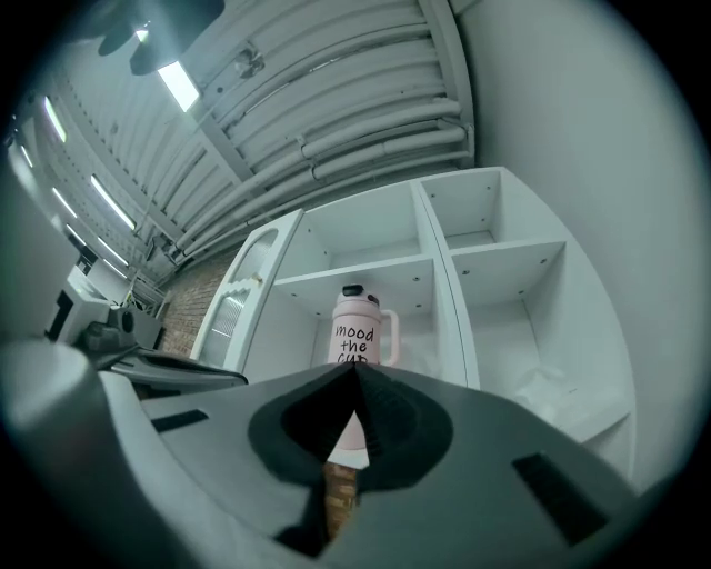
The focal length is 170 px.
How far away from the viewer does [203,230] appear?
151.4 centimetres

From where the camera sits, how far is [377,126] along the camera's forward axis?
2.342ft

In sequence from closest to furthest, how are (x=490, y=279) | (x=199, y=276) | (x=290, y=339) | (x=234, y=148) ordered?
1. (x=490, y=279)
2. (x=290, y=339)
3. (x=234, y=148)
4. (x=199, y=276)

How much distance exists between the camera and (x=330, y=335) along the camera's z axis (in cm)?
53.0

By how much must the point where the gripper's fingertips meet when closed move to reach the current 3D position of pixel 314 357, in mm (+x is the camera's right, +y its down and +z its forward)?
(-122, 191, 398)

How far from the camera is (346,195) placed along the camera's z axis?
115.3 centimetres

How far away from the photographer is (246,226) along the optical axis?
1.37 m

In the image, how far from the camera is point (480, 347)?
13.76 inches

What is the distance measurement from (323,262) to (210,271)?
167.2cm

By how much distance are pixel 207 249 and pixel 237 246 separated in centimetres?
78.3

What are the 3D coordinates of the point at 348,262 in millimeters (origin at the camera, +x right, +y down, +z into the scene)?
(-29, -75, 682)

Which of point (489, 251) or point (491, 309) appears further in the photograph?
point (491, 309)

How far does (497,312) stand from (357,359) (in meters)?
0.41

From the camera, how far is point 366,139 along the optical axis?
3.333 feet

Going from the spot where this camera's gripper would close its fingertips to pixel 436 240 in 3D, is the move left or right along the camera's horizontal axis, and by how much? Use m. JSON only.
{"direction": "right", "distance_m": 0.159}

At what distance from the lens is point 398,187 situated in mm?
463

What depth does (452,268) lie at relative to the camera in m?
0.25

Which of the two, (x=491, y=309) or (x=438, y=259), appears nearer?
(x=438, y=259)

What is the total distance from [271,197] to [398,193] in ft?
3.53

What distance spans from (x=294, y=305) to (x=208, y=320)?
0.29m

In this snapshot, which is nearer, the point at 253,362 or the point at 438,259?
the point at 438,259

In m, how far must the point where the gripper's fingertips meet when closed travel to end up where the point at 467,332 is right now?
0.18

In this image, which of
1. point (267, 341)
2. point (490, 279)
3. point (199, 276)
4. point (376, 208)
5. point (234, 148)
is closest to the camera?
point (490, 279)

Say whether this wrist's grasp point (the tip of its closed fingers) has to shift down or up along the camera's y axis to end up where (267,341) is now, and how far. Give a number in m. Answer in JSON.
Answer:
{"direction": "down", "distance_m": 0.090}

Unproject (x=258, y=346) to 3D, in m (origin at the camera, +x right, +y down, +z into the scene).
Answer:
(-0.218, 0.146, 0.334)

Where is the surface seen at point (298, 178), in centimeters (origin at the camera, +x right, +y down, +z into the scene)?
(-39.0, -70.5, 101.7)

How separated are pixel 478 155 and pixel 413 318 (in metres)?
1.30
